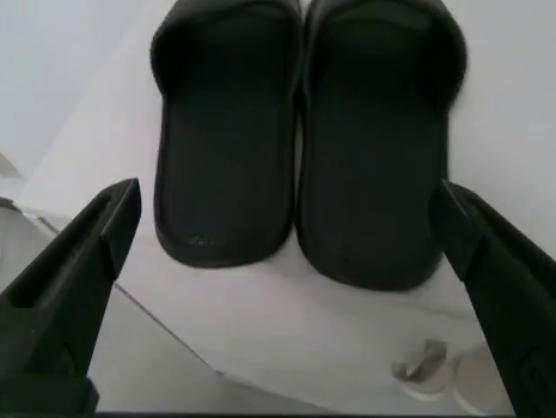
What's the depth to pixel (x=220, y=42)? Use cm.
About 22.8 cm.

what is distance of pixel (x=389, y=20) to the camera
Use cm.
About 21.8 cm.

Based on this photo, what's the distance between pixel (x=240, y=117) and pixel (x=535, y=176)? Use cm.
About 17.0 cm.

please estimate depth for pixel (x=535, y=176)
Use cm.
About 22.6 cm.

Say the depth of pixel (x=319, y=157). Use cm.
About 20.8 cm.

